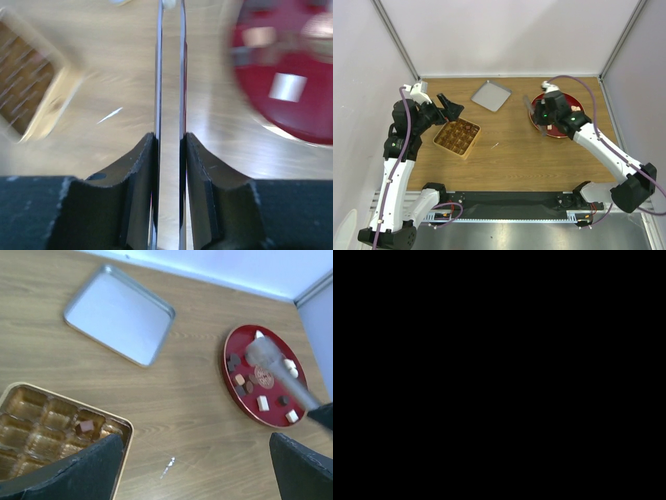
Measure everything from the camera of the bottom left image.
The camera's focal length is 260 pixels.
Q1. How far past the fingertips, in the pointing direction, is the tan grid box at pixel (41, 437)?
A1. 0.129 m ahead.

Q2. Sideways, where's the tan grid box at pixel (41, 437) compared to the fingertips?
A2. Roughly 0.228 m left.

